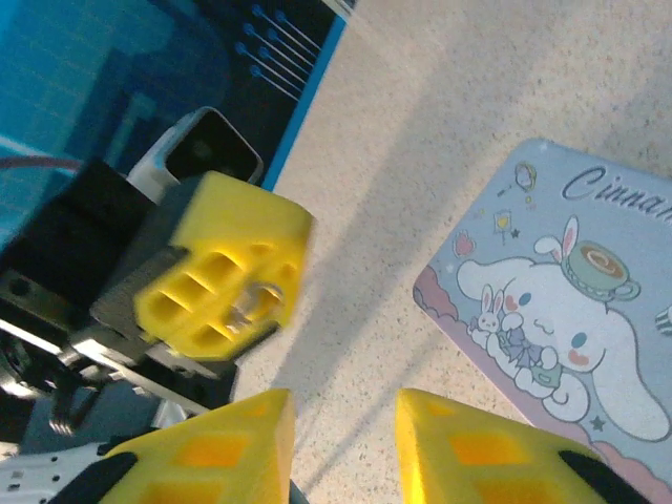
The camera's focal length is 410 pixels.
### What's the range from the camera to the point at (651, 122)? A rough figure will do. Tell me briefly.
Somewhere near 277mm.

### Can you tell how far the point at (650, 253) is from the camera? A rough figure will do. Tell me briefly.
Somewhere near 183mm.

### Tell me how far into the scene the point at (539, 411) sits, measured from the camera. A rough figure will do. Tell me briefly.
Depth: 195mm.

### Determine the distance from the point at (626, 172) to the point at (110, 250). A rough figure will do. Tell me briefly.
240mm

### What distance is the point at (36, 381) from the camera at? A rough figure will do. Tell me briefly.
179mm, roughly.

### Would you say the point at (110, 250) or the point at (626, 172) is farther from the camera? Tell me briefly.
The point at (626, 172).

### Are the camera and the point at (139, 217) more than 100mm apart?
yes

